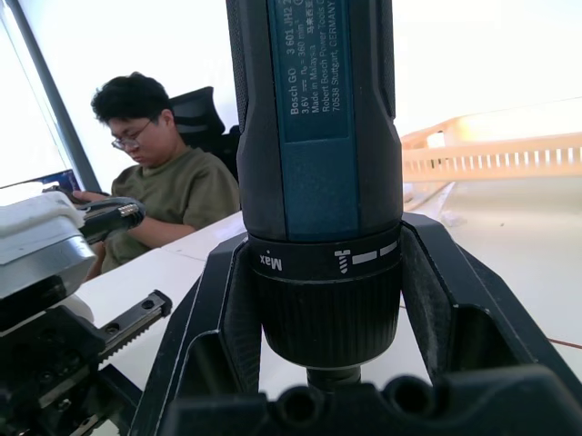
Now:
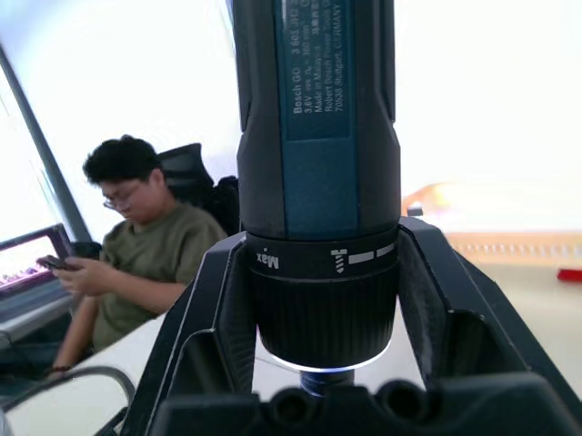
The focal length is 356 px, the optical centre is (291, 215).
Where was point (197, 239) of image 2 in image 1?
[206, 182]
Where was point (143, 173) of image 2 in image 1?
[153, 112]
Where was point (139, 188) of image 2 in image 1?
[149, 128]
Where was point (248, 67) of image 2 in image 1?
on the gripper
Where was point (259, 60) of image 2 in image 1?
on the gripper
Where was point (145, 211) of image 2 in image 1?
[155, 152]
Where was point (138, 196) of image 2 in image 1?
[147, 136]
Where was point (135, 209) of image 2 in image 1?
[144, 150]
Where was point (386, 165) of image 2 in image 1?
on the gripper
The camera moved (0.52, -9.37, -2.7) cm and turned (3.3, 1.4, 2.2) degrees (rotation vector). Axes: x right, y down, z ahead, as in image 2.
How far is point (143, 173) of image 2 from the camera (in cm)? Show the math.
Same point in image 1: (153, 112)
Lens distortion: small
With the camera's turn undone = (153, 112) rotated by (-3.3, -1.4, -2.2) degrees = (142, 138)
Shift in y = 138 - 173 = -35 px
Pixels from centre = 138 - 215 = -77 px
Depth = (focal length × move down - pixels from centre × move ahead) / shift = (356 × (-9.37) - (-77) × (-2.7)) / (-35) = (-3335.72 - 207.9) / (-35) = -3543.62 / (-35) = 101.2 cm
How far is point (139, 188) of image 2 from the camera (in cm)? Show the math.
Same point in image 1: (149, 128)
Lens distortion: small
With the camera's turn undone = (149, 128) rotated by (-3.3, -1.4, -2.2) degrees = (138, 154)
Shift in y = 154 - 188 = -34 px
Pixels from centre = 154 - 215 = -61 px
Depth = (focal length × move down - pixels from centre × move ahead) / shift = (356 × (-9.37) - (-61) × (-2.7)) / (-34) = (-3335.72 - 164.7) / (-34) = -3500.42 / (-34) = 103.0 cm
